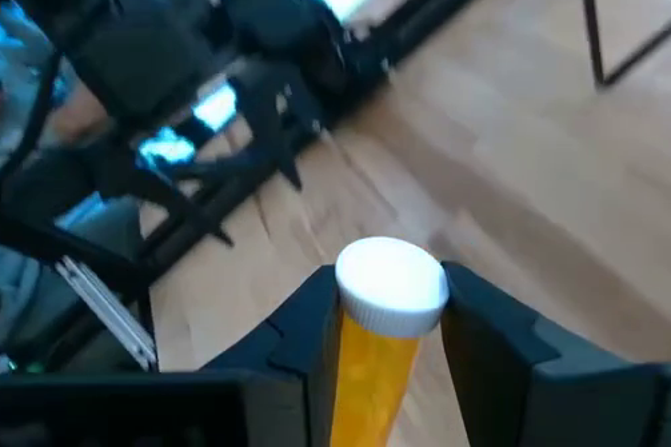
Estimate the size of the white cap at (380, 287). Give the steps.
Actual span ≈ 2.4 cm
Endpoints: (340, 287), (447, 287)
Apparent span = 447 - 340 = 107 px
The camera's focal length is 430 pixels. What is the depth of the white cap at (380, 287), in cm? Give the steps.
Distance from the camera = focal length * actual span / apparent span = 430 * 2.4 / 107 = 9.6 cm
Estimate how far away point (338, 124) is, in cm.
53.8
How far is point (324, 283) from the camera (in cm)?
9.2
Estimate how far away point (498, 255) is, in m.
0.344
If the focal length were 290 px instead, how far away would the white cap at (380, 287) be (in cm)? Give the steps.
Distance from the camera = focal length * actual span / apparent span = 290 * 2.4 / 107 = 6.5 cm
